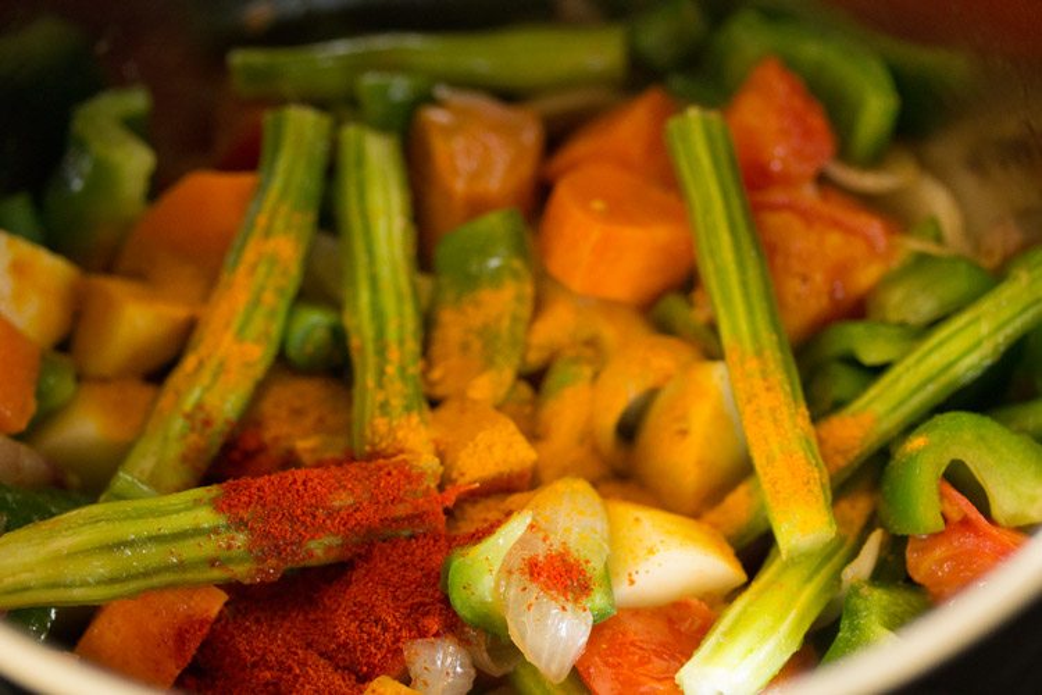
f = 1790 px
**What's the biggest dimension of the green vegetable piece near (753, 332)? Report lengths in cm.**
about 7.3 cm

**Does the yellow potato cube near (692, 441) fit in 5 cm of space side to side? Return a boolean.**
true

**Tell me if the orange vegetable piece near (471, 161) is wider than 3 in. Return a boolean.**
false

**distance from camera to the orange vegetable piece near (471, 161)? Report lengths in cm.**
about 32.2 cm

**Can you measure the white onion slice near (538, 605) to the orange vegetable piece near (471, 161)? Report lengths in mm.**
about 99 mm

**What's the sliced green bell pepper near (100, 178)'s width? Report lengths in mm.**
about 17 mm

